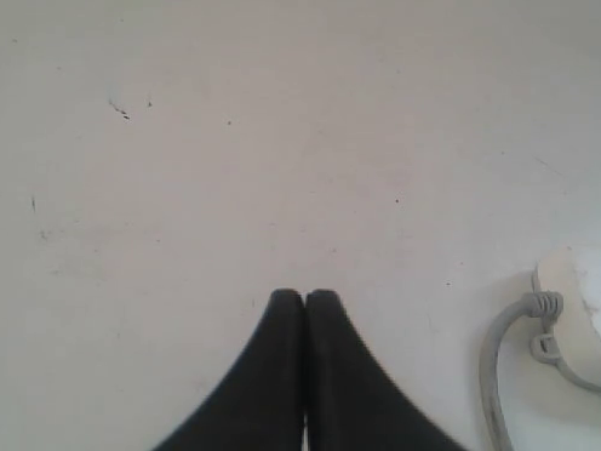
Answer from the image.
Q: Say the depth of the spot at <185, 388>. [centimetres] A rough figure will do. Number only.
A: 22
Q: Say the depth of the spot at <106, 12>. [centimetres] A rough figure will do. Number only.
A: 32
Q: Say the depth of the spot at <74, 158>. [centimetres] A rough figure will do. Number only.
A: 26
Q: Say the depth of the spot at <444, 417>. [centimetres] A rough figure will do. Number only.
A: 25
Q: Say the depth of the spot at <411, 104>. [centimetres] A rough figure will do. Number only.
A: 37
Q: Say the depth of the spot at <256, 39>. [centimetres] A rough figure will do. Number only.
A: 35
